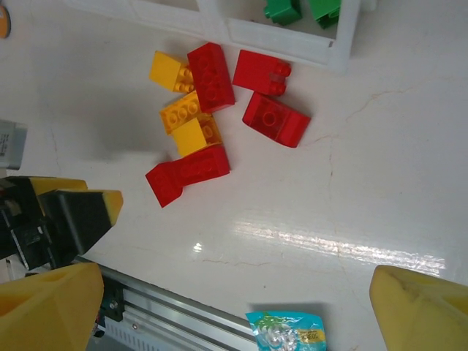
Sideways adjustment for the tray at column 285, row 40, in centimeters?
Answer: It comes to 3.9 cm to the right.
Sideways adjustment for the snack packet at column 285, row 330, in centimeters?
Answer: It comes to 5.5 cm to the right.
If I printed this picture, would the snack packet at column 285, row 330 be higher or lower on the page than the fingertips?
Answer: The snack packet at column 285, row 330 is lower in the picture.
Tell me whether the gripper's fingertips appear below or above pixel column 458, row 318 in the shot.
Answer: In the shot, the gripper's fingertips are above pixel column 458, row 318.
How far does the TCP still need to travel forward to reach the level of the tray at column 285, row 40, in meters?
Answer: About 0.184 m along the axis.
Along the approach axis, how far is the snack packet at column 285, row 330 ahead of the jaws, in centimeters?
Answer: Still 13.4 cm.
